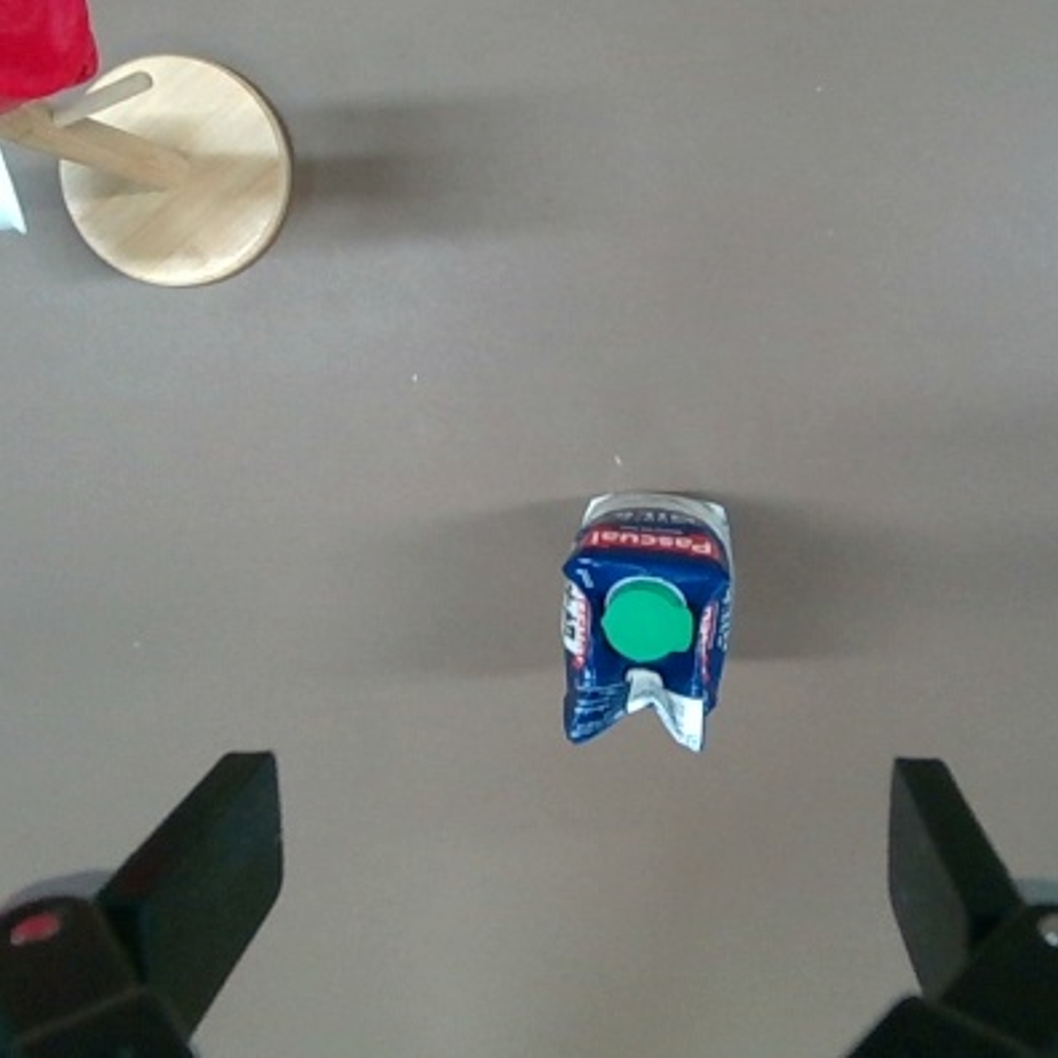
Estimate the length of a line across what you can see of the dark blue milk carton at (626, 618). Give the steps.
Physical size ≈ 6.8 cm
Endpoints: (565, 616), (728, 623)
Apparent size = √((728 − 565)² + (623 − 616)²) = 163 px
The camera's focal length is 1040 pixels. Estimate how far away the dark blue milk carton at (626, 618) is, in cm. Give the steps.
Distance = focal length × physical size ÷ apparent size = 1040 × 6.8 ÷ 163 = 43.4 cm
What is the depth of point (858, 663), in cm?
60.4
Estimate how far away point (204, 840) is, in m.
0.125
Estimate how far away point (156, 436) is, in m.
0.595
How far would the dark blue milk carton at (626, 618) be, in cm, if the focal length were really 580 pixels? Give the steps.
Distance = focal length × physical size ÷ apparent size = 580 × 6.8 ÷ 163 = 24.2 cm
